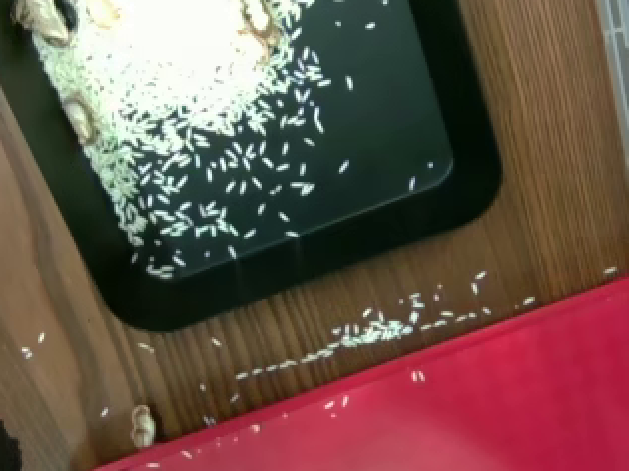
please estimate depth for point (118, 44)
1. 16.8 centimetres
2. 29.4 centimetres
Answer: 2
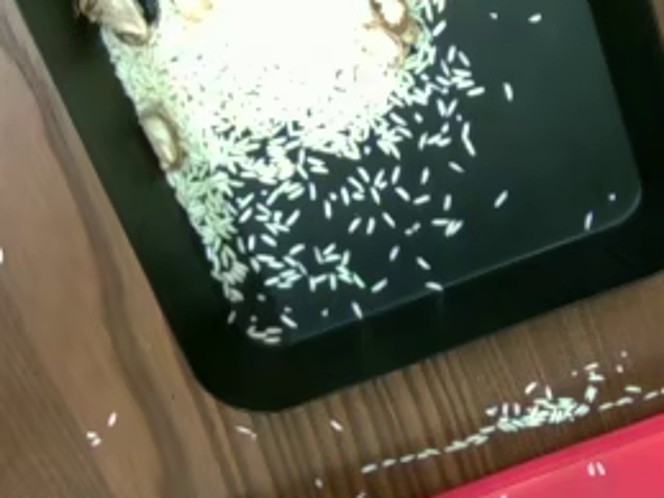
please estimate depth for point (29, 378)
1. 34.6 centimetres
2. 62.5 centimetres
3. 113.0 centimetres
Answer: 1
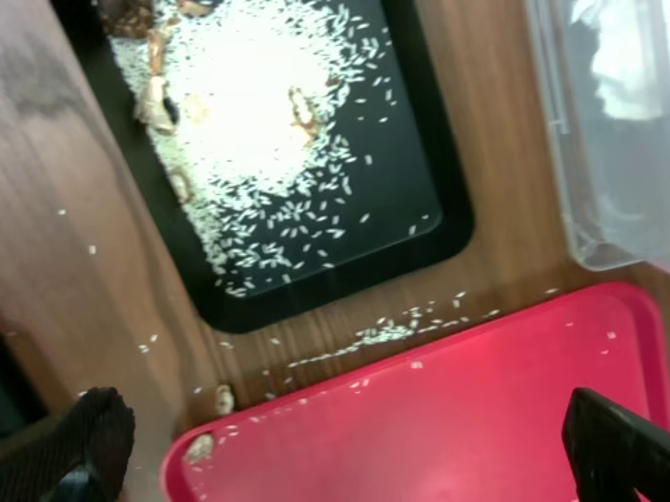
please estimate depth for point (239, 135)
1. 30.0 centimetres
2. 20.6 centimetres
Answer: 1
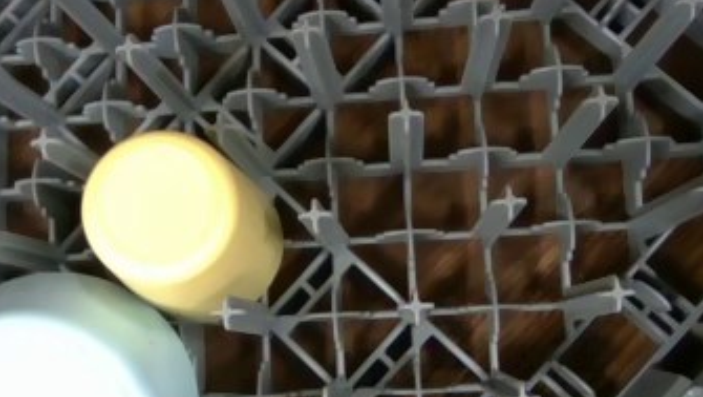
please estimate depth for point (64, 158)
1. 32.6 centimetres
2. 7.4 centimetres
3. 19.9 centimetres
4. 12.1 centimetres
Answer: 1
